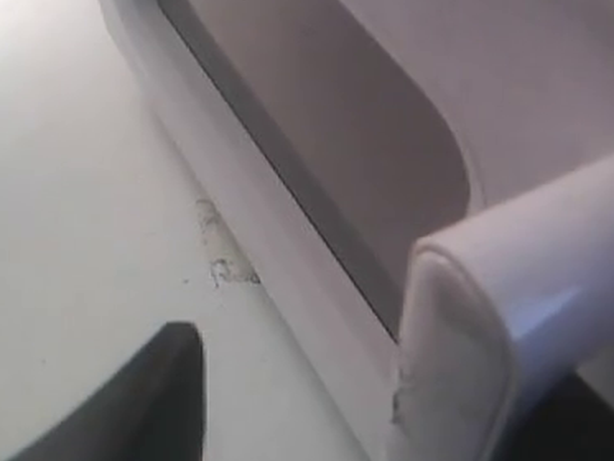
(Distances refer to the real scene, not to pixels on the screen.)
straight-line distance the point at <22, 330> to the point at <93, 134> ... 11 cm
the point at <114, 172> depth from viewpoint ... 39 cm
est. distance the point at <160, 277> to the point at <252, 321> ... 5 cm
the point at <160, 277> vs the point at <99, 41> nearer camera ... The point at <160, 277>
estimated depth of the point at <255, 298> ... 35 cm
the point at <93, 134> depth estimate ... 40 cm
